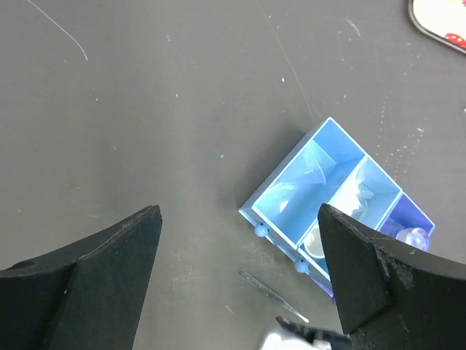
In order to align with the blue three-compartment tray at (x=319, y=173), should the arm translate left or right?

right

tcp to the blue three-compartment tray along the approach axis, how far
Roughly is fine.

0.20m

